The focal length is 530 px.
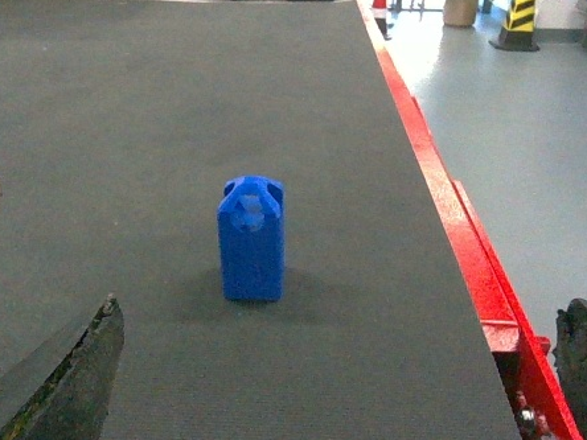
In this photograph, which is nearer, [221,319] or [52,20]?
[221,319]

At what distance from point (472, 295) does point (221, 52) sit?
2.493ft

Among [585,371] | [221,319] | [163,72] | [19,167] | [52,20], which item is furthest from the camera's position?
[52,20]

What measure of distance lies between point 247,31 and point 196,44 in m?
0.148

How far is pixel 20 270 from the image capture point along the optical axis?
44.6 centimetres

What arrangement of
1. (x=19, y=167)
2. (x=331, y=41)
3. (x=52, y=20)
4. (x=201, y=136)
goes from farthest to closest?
1. (x=52, y=20)
2. (x=331, y=41)
3. (x=201, y=136)
4. (x=19, y=167)

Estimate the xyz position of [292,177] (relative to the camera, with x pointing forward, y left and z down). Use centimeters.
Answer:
(59.1, 0.1, -4.9)

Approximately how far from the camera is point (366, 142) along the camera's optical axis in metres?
0.677

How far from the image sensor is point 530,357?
36.1cm

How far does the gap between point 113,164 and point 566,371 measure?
59.0 centimetres

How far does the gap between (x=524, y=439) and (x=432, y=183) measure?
1.040ft

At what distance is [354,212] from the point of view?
1.745ft

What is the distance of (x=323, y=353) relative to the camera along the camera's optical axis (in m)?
0.372

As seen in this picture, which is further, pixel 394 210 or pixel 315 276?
pixel 394 210

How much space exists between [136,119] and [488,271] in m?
0.513

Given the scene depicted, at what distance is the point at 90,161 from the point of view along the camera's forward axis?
2.040 ft

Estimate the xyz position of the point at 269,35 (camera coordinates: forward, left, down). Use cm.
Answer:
(111.8, 5.3, -40.2)

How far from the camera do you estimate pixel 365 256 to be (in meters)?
0.467

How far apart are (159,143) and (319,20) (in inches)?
28.64

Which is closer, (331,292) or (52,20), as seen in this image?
(331,292)

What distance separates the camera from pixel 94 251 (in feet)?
1.540

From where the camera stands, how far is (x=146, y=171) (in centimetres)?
60.0

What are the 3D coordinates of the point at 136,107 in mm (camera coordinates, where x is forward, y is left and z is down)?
(772, 234, -168)
